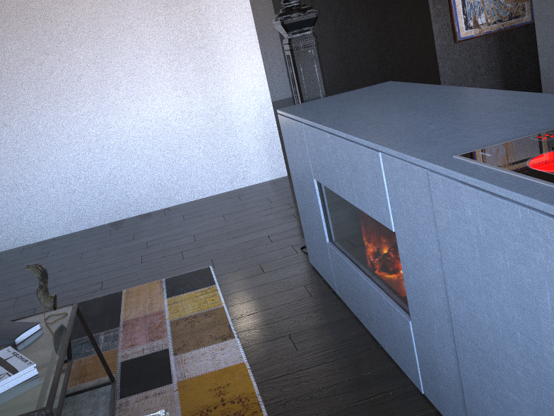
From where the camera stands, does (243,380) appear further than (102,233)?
No

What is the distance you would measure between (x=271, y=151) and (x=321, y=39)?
380 centimetres

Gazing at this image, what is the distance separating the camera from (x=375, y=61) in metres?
6.88

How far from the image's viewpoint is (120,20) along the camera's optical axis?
15.9ft

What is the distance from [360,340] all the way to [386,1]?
4.54m

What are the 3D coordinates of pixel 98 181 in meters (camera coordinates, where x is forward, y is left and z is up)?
(5.08, 1.46, 0.22)

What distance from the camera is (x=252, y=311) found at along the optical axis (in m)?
2.93

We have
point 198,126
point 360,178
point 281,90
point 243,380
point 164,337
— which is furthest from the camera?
point 281,90

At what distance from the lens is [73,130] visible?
4.95m

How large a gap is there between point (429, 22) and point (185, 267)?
10.5ft

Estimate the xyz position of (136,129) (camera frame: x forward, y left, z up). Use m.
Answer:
(5.05, 1.14, 0.64)

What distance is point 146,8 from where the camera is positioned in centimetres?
486

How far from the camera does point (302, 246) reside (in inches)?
142

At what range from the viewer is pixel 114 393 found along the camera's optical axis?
7.88 ft

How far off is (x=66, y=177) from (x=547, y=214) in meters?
4.49

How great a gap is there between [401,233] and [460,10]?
4.11m

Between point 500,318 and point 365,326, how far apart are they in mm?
1195

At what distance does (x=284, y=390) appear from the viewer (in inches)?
88.7

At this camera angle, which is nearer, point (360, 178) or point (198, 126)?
point (360, 178)

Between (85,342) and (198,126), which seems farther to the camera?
(198,126)

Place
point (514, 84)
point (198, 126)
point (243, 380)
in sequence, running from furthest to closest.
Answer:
point (514, 84)
point (198, 126)
point (243, 380)

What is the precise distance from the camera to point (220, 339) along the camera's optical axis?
2.71m

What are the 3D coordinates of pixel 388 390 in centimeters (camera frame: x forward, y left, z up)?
(212, -37, -61)
